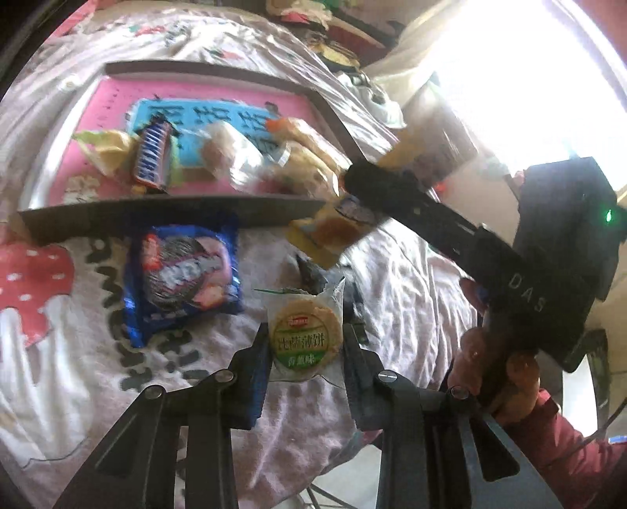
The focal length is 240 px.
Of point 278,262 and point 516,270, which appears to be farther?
point 278,262

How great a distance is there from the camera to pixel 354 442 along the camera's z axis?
13.3cm

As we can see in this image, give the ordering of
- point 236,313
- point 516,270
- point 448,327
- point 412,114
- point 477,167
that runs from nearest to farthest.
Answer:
point 516,270 → point 236,313 → point 448,327 → point 477,167 → point 412,114

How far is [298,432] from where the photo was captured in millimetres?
123

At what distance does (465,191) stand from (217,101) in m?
1.53

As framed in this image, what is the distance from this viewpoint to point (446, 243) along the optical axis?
0.09 meters

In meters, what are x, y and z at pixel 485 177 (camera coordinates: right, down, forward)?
(1.079, -0.554, 1.113)

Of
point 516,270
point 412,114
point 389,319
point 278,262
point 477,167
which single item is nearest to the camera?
point 516,270

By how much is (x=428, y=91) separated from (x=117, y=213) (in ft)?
6.47

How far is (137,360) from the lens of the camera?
9.5 cm

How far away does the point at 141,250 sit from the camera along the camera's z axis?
0.332ft

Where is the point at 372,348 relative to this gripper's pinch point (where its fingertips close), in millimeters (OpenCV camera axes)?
(48, 26, 41)

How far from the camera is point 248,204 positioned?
0.433ft

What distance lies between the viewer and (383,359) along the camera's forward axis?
17.3cm

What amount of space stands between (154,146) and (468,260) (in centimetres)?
18.0

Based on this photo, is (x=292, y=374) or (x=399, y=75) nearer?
(x=292, y=374)

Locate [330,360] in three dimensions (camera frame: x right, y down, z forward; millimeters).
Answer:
(10, 42, 103)

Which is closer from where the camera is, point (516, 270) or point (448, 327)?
point (516, 270)

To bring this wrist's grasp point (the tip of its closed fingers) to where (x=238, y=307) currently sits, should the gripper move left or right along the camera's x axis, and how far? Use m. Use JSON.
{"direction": "left", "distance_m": 0.039}

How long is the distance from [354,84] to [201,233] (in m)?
1.60

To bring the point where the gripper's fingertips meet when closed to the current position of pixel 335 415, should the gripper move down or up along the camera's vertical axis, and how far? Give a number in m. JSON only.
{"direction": "down", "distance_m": 0.063}

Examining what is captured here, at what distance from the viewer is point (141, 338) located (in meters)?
0.10

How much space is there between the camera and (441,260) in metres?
0.29

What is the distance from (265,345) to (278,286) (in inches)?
2.62

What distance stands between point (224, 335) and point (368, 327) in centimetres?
10.7

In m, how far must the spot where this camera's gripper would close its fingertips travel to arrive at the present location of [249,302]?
0.04

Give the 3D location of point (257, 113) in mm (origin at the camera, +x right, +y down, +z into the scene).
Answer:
(-58, -174, 229)
